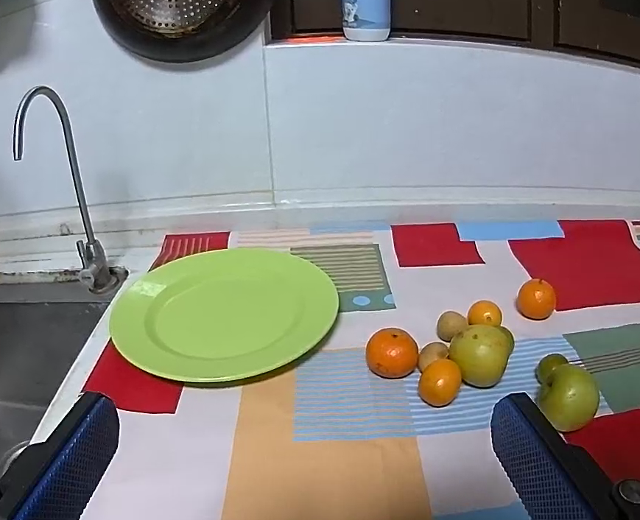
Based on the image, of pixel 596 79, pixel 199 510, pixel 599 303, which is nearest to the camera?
pixel 199 510

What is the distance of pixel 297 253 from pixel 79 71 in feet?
1.22

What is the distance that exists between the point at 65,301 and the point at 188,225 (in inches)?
7.55

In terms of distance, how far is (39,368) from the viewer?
541 mm

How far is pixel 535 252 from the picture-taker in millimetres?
527

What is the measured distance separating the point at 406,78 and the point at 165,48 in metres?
0.29

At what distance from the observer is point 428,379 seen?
31.8 cm

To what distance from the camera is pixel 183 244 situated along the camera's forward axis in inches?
21.79

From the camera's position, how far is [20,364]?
0.54 m

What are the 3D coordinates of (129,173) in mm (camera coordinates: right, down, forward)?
(-253, -117, 560)

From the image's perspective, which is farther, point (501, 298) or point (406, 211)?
point (406, 211)

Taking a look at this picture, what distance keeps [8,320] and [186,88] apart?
391mm

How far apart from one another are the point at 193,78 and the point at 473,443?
0.49 meters

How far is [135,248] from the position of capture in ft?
1.92

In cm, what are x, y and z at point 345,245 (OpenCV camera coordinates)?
(3.1, -1.7, 55.0)

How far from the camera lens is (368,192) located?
0.58m

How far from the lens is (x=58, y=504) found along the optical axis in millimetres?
69

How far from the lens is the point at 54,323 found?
19.63 inches

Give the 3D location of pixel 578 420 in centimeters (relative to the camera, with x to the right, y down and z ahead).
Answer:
(18.4, 11.2, 26.8)

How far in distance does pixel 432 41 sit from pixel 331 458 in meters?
0.49

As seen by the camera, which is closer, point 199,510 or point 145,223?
point 199,510

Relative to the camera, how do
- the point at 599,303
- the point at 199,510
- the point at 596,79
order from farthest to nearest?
1. the point at 596,79
2. the point at 599,303
3. the point at 199,510
